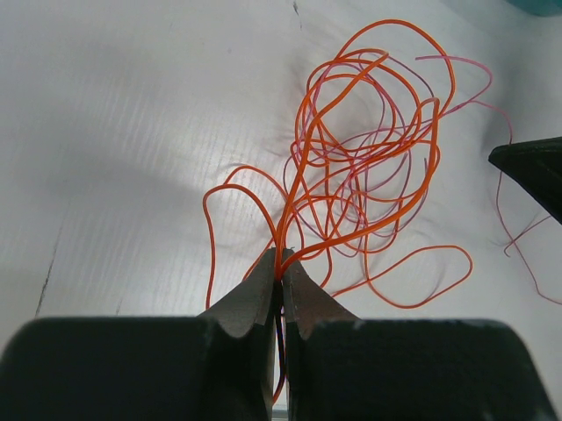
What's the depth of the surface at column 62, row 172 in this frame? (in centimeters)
18.5 centimeters
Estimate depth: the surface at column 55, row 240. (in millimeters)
190 millimeters
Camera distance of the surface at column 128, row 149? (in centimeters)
19.4 centimeters
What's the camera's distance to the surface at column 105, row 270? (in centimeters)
20.3 centimeters
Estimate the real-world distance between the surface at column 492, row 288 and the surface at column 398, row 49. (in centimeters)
24.2 centimeters
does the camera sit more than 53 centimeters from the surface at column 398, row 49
no
